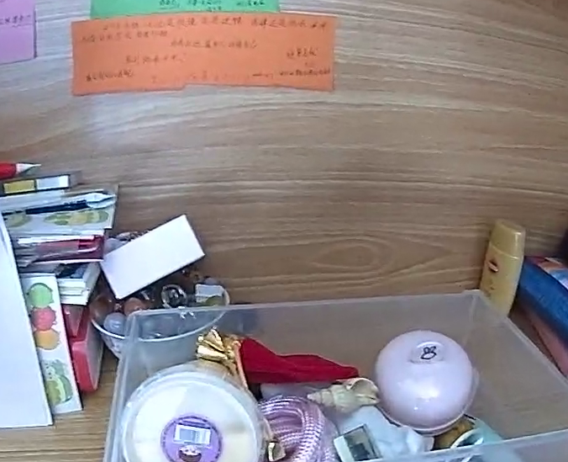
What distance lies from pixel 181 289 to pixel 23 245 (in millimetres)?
126

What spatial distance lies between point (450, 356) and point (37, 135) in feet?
1.14

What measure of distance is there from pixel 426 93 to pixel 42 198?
325 mm

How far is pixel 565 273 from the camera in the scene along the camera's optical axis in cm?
44.1

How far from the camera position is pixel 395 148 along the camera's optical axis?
0.45 m

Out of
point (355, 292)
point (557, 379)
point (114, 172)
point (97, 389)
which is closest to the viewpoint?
point (557, 379)

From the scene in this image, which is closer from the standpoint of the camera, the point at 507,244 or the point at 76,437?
the point at 76,437

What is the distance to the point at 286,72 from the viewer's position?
1.349 ft

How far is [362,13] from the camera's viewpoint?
404 mm

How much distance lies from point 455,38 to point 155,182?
0.29m

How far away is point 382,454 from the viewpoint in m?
0.25

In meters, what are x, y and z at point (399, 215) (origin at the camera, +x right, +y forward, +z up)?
(0.106, 0.472, 0.016)

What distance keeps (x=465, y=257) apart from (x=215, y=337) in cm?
31.3

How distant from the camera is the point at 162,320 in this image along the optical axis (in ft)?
1.10

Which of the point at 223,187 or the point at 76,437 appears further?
the point at 223,187

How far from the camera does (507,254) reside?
1.482ft

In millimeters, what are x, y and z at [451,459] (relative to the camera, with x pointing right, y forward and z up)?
(78, 211, -101)

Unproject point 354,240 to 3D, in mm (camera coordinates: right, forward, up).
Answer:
(64, 470, -8)

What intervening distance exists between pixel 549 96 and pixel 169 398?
45.1 cm

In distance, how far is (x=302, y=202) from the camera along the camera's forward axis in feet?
1.48

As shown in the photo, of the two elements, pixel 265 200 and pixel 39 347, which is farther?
pixel 265 200

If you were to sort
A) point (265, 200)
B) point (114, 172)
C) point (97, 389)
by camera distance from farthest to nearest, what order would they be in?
point (265, 200)
point (114, 172)
point (97, 389)

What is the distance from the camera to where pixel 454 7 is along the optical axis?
415mm
